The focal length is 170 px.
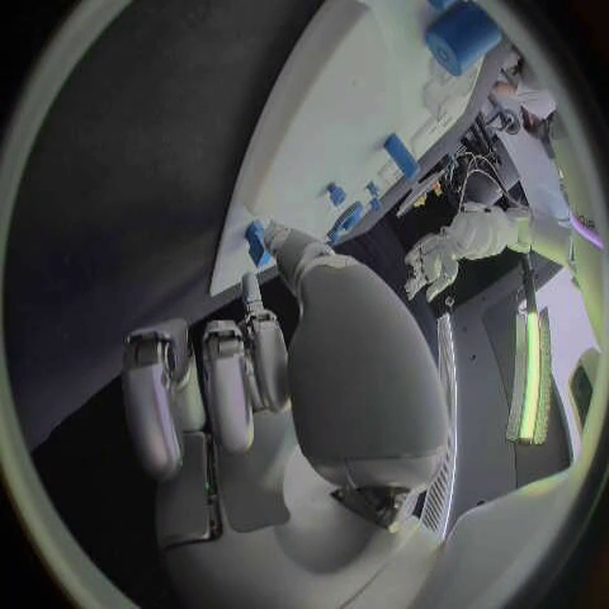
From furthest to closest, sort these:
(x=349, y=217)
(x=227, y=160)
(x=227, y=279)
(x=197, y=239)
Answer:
(x=349, y=217), (x=227, y=279), (x=197, y=239), (x=227, y=160)

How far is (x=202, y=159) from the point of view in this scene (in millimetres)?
69

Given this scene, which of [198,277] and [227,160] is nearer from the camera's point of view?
[227,160]

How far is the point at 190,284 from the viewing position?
0.491ft

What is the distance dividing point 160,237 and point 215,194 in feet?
0.139

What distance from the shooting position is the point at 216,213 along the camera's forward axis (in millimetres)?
108

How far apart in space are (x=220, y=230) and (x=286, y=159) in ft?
0.238

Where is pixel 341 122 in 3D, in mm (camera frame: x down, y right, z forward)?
(-88, 25, 79)

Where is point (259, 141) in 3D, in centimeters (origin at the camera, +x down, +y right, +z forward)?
(-7.2, -2.2, 7.7)

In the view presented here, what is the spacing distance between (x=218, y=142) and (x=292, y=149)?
0.040 metres

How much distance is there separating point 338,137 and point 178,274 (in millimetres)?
149

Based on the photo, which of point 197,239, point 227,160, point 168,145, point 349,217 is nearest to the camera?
point 168,145

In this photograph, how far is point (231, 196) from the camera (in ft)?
0.344

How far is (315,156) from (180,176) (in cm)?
8.0

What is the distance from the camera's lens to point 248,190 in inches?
3.74

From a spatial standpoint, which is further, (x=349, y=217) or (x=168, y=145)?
(x=349, y=217)

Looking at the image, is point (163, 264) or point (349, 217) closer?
point (163, 264)

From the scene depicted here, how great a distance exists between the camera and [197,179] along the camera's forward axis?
7.6 cm

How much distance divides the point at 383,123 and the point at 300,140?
84 mm

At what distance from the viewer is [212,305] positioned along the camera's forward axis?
0.224m

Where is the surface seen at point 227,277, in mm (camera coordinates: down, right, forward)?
(-25, -81, 182)

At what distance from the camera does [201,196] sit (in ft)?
0.286

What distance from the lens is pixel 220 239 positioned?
132 mm
